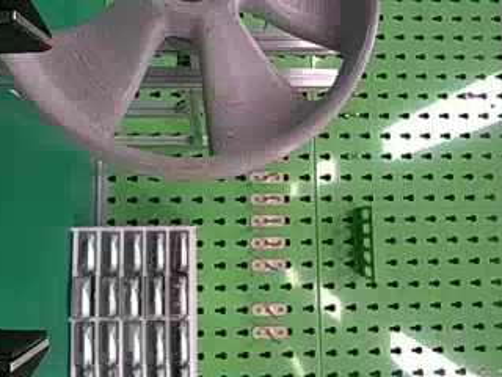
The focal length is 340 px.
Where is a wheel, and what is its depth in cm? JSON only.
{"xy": [79, 79], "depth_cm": 24.5}
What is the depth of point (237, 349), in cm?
75.0
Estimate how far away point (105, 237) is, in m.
0.616
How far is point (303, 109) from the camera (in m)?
0.258
